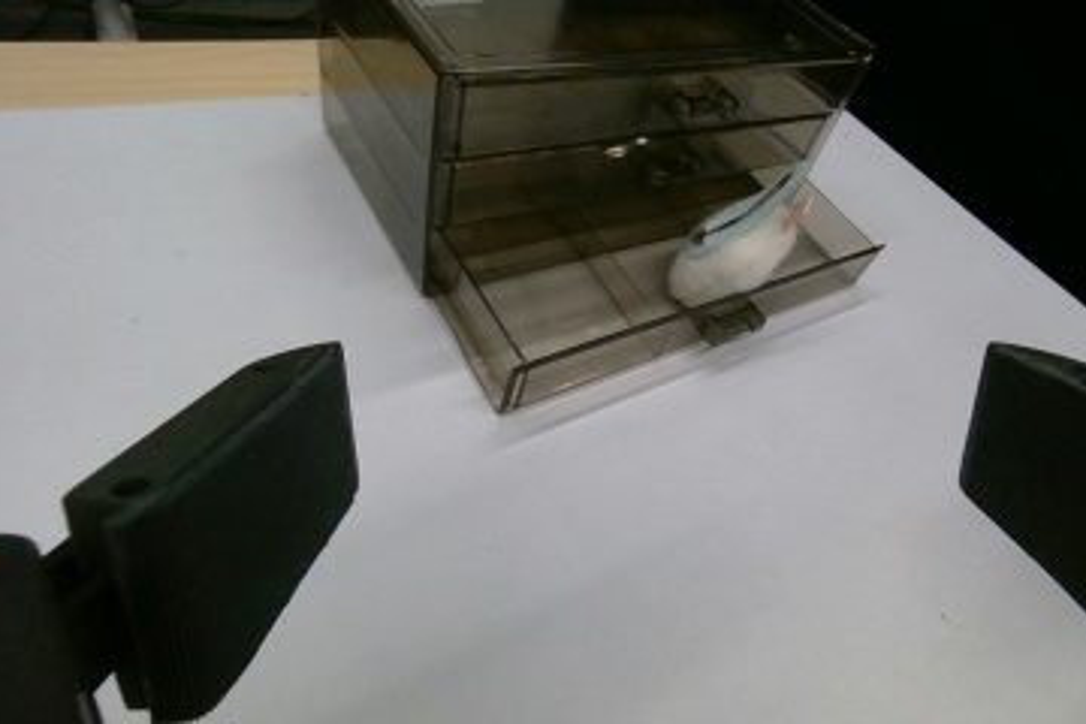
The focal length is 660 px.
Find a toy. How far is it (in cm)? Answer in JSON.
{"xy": [737, 242], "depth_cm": 28.7}
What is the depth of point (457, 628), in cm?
20.2
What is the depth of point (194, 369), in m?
0.23
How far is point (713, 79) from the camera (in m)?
0.28
